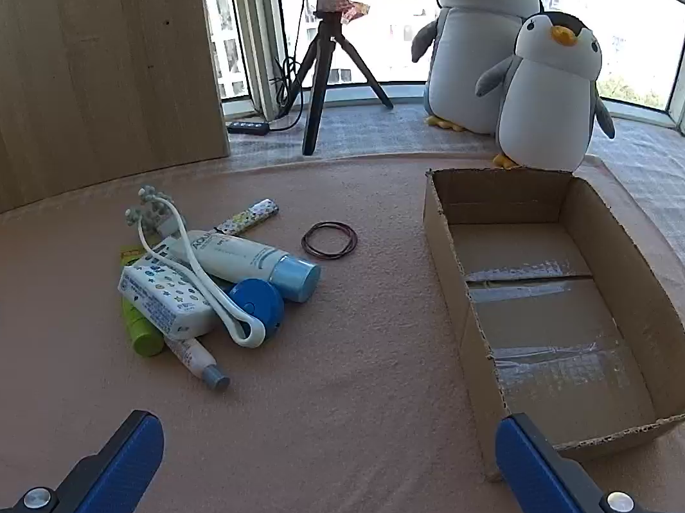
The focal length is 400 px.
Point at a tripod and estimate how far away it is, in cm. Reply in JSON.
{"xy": [325, 50], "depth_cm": 44.1}
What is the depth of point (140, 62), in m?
0.414
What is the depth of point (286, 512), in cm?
22.6
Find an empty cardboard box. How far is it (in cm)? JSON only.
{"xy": [558, 305], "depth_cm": 30.5}
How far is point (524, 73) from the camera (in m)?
0.354
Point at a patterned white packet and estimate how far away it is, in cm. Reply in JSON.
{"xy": [165, 295], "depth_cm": 28.3}
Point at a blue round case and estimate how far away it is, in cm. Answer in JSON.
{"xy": [257, 302], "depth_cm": 30.5}
